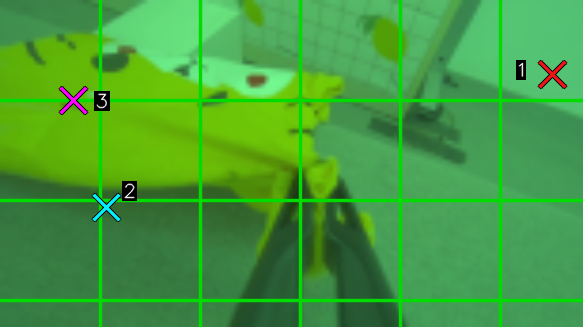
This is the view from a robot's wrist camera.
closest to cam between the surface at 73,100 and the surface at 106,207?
The surface at 106,207
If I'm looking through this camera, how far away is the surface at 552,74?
27.8 inches
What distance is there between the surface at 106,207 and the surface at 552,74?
36.8 inches
